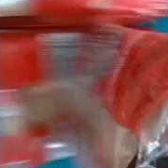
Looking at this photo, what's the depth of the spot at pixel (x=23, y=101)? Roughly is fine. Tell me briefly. Estimated at 193 millimetres.
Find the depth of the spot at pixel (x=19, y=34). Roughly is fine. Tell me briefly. Depth: 189 millimetres.
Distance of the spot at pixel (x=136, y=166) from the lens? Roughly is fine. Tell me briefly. 86 millimetres, roughly.
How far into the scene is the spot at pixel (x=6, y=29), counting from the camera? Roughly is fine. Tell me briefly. 187 millimetres, roughly.
